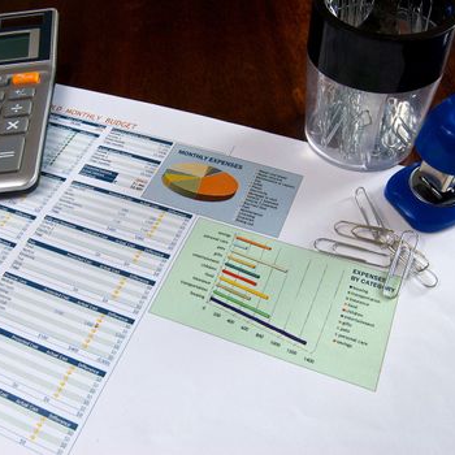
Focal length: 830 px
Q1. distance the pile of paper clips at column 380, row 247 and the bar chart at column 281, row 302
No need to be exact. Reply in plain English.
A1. About 50 mm, straight-line.

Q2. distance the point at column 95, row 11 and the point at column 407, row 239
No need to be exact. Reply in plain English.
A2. About 228 mm, straight-line.

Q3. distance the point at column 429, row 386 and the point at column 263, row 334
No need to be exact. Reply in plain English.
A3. About 66 mm, straight-line.

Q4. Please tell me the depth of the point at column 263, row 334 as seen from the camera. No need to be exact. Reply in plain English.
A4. It's roughly 329 mm from the lens.

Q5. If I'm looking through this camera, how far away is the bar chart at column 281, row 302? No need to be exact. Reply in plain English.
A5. About 337 mm from the camera.

